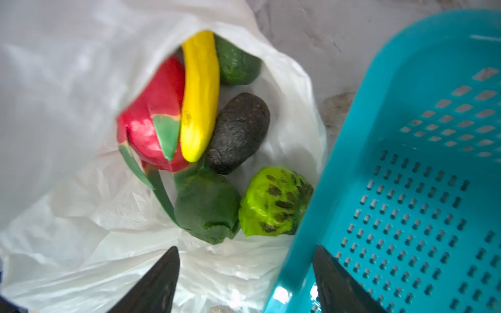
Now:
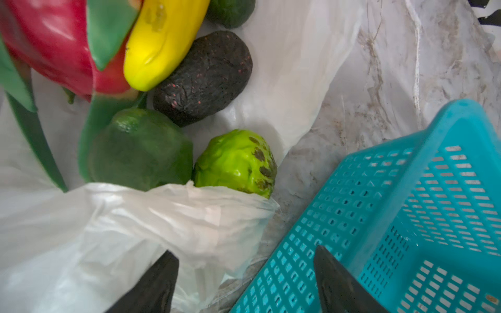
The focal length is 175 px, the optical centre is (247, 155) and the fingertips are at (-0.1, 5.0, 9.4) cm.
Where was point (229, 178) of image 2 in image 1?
[253, 214]
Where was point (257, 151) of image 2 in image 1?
[271, 187]
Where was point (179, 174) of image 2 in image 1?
[221, 213]
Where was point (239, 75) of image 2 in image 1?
[251, 125]
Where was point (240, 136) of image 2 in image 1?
[260, 175]
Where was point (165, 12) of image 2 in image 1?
[190, 115]
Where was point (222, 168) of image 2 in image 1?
[247, 205]
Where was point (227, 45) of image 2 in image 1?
[237, 108]
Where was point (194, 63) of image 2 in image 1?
[220, 130]
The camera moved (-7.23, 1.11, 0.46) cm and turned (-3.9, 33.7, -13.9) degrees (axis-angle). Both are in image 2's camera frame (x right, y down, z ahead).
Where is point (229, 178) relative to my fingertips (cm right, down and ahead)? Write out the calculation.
Match in image 1: (253, 214)
Lens distortion: small
With the camera's turn undone = (253, 214) rotated by (3.9, -33.7, 13.9) degrees = (124, 197)
Shift in x = 124 − 229 = -105 px
Pixels from centre = 124 − 247 = -123 px
Depth = (focal length × move right − pixels from centre × move ahead) ÷ shift = (175 × (-7.23) − (-123) × 0.46) ÷ (-105) = (-1265.25 − (-56.58)) ÷ (-105) = -1208.67 ÷ (-105) = 11.5 cm
Right of the camera = (x − centre x) × depth ÷ focal length = (229 − 247) × 11.5 ÷ 175 = -1.2 cm
Down from the camera = (y − centre y) × depth ÷ focal length = (178 − 155) × 11.5 ÷ 175 = 1.5 cm
From the fingertips = (right, down, depth) − fingertips = (-1.2, 1.5, 11.5) − (-0.1, 5.0, 9.4) = (-1.1, -3.5, 2.1) cm
Between the fingers? no
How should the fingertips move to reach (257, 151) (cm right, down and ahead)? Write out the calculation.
Match in image 1: (271, 187)
Lens distortion: small
With the camera's turn undone = (271, 187) rotated by (3.9, -33.7, 13.9) degrees = (155, 169)
Shift in x = 155 − 257 = -102 px
Pixels from centre = 155 − 247 = -92 px
Depth = (focal length × move right − pixels from centre × move ahead) ÷ shift = (175 × (-7.23) − (-92) × 0.46) ÷ (-102) = (-1265.25 − (-42.32)) ÷ (-102) = -1222.93 ÷ (-102) = 12.0 cm
Right of the camera = (x − centre x) × depth ÷ focal length = (257 − 247) × 12.0 ÷ 175 = 0.7 cm
Down from the camera = (y − centre y) × depth ÷ focal length = (151 − 155) × 12.0 ÷ 175 = -0.3 cm
From the fingertips = (right, down, depth) − fingertips = (0.7, -0.3, 12.0) − (-0.1, 5.0, 9.4) = (0.8, -5.3, 2.6) cm
Between the fingers? no
